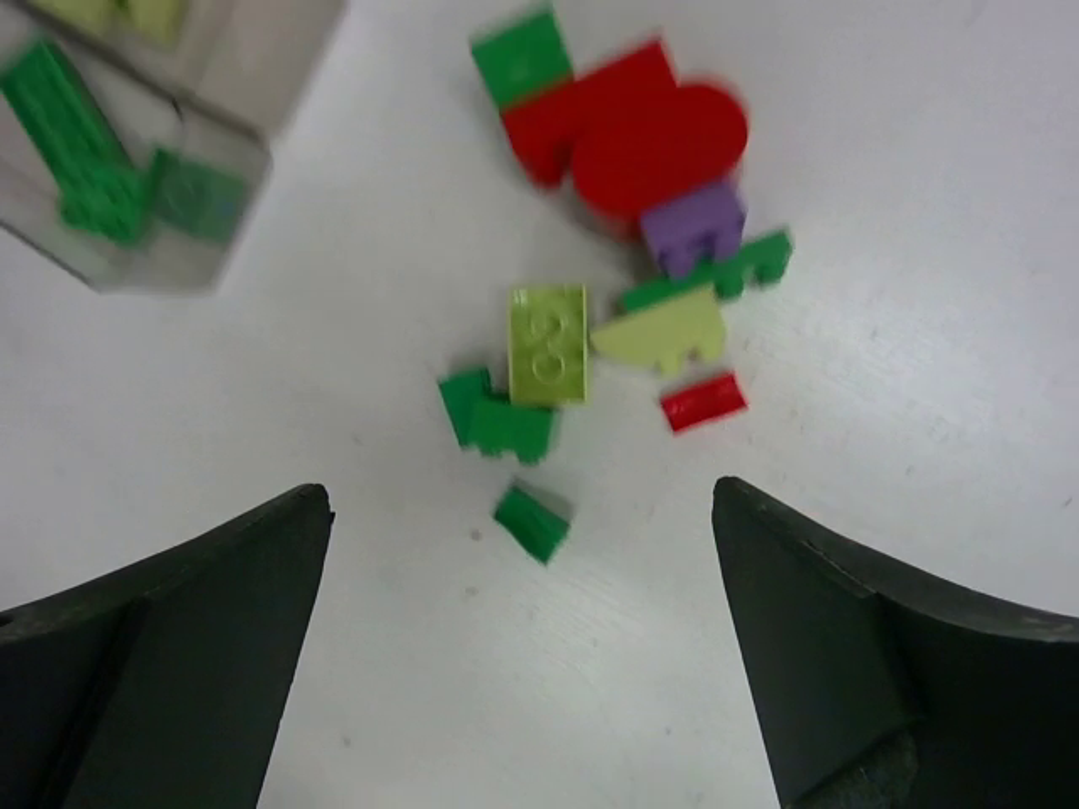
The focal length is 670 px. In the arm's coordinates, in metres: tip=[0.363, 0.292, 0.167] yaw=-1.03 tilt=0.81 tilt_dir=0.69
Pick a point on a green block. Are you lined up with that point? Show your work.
Green block: pixel (548, 316)
Spot straight below the gripper: (583, 430)
Gap right in the image ≈ -0.012 m
Gap up in the image ≈ 0.048 m
Image right, in the arm's axes = (cos(yaw), sin(yaw)) = (cos(-1.03), sin(-1.03)) = (0.515, -0.857)
Image up, in the arm's axes = (-sin(yaw), cos(yaw)) = (0.857, 0.515)
Move = gap right × image right + gap up × image up = -0.012 × (0.515, -0.857) + 0.048 × (0.857, 0.515) = (0.035, 0.035) m
New position = tip + move = (0.363, 0.292) + (0.035, 0.035) = (0.398, 0.327) m
Length of the move = √(0.035² + 0.035²) = 0.049 m
Lined up (within 0.02 m)? 0.049 ≥ 0.02, so no
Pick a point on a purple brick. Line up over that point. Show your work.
Purple brick: pixel (698, 226)
Spot straight below the gripper: (583, 430)
Gap right in the image ≈ 0.043 m
Gap up in the image ≈ 0.072 m
Image right, in the arm's axes = (cos(yaw), sin(yaw)) = (cos(-1.03), sin(-1.03)) = (0.515, -0.857)
Image up, in the arm's axes = (-sin(yaw), cos(yaw)) = (0.857, 0.515)
Move = gap right × image right + gap up × image up = 0.043 × (0.515, -0.857) + 0.072 × (0.857, 0.515) = (0.084, 0.000) m
New position = tip + move = (0.363, 0.292) + (0.084, 0.000) = (0.447, 0.292) m
Length of the move = √(0.084² + 0.000²) = 0.084 m
Lined up before the move (within 0.02 m)? 0.084 ≥ 0.02, so no
